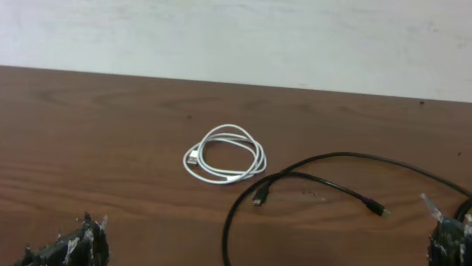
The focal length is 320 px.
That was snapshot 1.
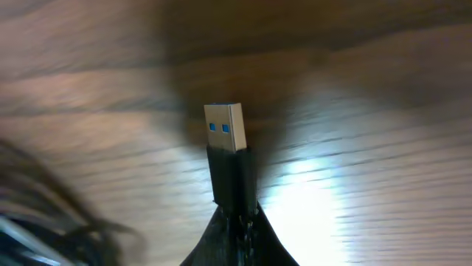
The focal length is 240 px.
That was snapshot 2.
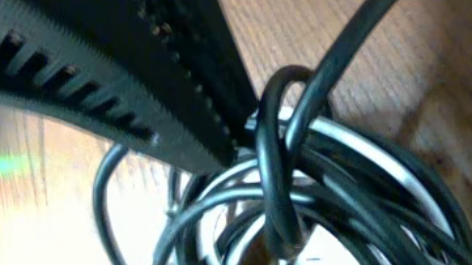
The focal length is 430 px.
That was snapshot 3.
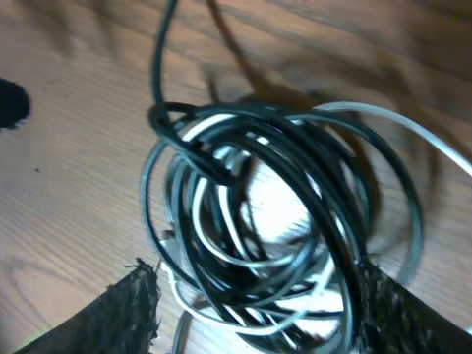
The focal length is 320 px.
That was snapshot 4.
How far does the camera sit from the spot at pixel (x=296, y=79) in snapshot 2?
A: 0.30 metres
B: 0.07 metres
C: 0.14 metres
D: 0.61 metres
B

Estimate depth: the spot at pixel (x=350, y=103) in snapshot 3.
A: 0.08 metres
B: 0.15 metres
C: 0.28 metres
B

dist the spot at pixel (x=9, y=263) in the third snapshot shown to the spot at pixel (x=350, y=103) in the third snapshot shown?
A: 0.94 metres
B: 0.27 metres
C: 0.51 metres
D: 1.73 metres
B

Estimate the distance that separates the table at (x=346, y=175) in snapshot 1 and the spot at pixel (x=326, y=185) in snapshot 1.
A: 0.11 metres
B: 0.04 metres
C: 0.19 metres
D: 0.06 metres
B

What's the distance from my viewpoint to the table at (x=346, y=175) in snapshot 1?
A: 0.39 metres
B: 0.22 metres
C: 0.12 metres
A

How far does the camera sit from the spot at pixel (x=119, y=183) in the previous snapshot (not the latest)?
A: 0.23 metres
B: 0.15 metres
A

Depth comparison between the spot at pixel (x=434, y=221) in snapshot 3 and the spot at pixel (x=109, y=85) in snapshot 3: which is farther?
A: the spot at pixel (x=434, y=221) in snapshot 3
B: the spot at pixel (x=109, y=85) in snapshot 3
A

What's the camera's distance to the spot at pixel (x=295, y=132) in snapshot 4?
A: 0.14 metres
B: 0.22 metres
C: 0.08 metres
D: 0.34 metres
A

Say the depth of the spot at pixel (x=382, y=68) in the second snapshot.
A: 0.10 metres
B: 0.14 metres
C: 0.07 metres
C

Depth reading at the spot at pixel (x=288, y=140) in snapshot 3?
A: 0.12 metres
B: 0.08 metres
B

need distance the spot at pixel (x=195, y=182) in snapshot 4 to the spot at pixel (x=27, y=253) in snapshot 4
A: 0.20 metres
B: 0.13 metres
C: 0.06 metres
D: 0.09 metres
A

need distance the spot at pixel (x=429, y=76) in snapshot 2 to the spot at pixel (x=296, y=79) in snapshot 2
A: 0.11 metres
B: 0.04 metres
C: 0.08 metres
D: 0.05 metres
B

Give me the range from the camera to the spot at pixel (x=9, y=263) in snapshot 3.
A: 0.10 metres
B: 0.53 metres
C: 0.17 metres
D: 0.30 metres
D

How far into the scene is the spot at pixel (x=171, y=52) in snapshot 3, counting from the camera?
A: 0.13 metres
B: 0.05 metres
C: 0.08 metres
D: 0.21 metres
C

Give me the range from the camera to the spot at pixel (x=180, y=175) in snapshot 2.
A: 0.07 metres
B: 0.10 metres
B

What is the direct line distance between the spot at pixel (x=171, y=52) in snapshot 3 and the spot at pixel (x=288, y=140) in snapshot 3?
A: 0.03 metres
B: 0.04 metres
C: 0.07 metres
A

